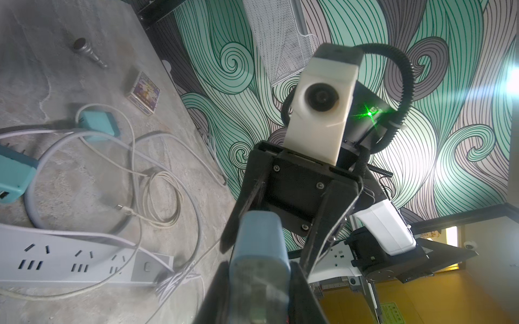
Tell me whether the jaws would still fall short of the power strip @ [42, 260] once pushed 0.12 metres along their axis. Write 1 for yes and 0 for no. 0
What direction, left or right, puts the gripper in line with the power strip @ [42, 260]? left
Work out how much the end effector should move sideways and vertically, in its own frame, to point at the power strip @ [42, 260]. left by 0.226 metres; down by 0.082 metres
